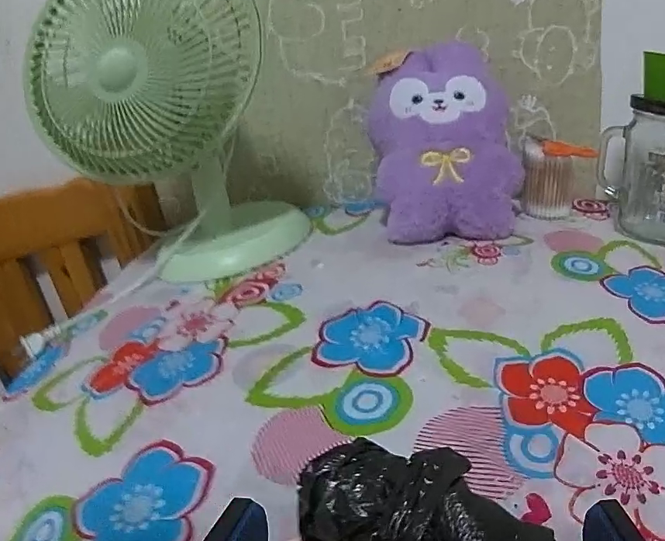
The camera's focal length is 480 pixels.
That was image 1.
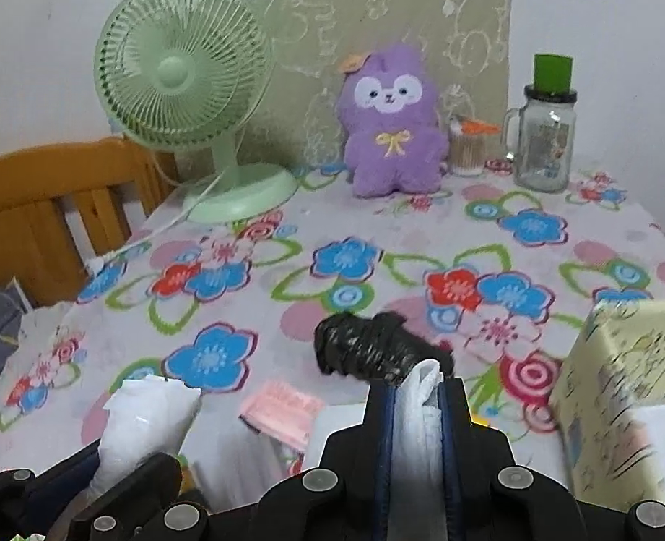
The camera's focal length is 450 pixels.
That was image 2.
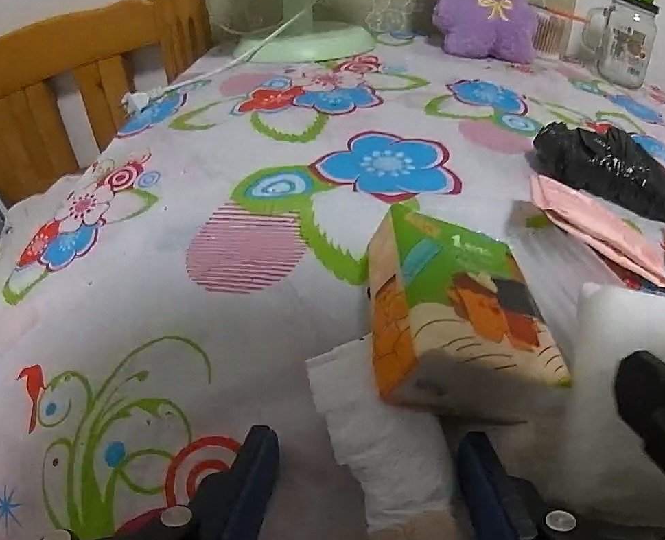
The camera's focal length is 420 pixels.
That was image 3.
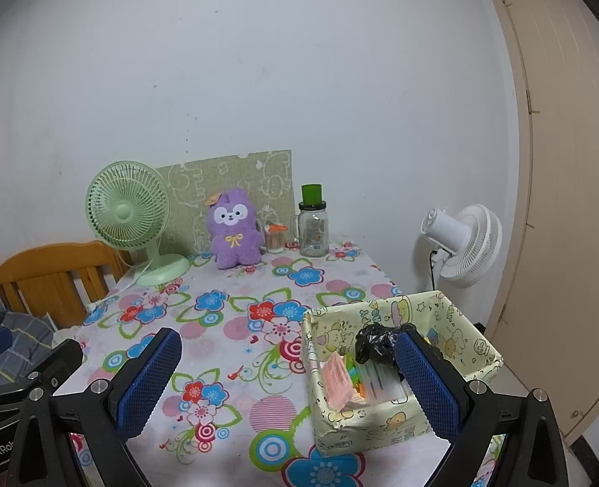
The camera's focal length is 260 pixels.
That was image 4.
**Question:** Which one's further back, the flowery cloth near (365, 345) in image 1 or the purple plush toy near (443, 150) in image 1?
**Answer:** purple plush toy

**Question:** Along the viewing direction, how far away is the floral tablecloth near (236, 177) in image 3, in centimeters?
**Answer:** 24.3

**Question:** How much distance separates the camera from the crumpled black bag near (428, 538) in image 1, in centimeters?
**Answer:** 14.3

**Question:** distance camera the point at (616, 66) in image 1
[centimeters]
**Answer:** 44.9

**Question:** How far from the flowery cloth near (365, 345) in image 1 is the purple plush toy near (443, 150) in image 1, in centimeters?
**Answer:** 20.7

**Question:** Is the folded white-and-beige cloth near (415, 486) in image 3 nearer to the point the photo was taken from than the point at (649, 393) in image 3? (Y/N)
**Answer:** N

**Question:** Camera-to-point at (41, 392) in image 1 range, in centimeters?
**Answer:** 33.6

